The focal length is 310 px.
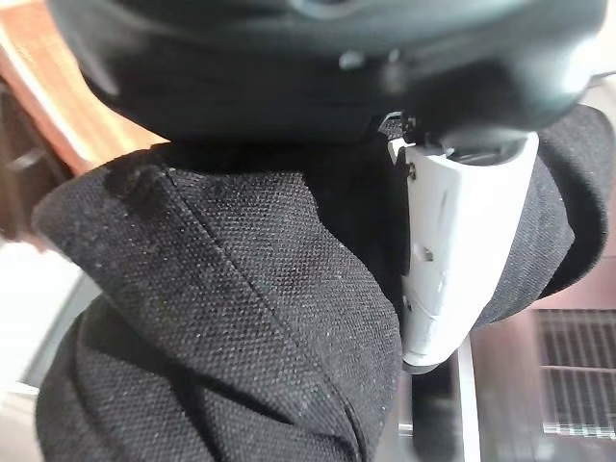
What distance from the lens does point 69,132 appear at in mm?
391

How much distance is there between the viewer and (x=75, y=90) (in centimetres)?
37.1

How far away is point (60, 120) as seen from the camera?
14.76 inches
